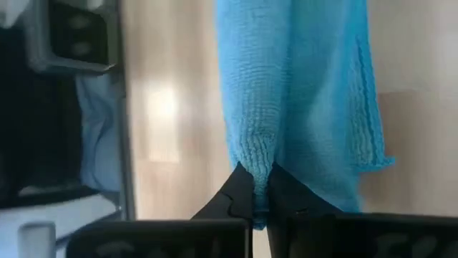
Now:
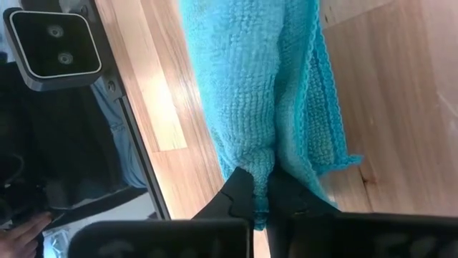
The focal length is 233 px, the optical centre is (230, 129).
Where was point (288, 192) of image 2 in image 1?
on the gripper
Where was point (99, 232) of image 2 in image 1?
on the gripper
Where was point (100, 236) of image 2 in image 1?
on the gripper
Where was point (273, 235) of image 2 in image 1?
on the gripper
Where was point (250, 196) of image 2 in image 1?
on the gripper
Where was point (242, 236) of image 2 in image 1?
on the gripper
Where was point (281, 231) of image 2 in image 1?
on the gripper
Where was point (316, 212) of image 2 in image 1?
on the gripper
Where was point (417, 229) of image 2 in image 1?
on the gripper
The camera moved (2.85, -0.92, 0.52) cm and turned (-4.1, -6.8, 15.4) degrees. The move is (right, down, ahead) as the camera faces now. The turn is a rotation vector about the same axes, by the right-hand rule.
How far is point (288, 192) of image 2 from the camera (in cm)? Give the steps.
In image 1: it moves with the camera, so can't triangulate
Depth ≈ 7.4 cm
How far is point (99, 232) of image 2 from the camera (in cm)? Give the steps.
In image 1: it moves with the camera, so can't triangulate
Depth ≈ 3.5 cm
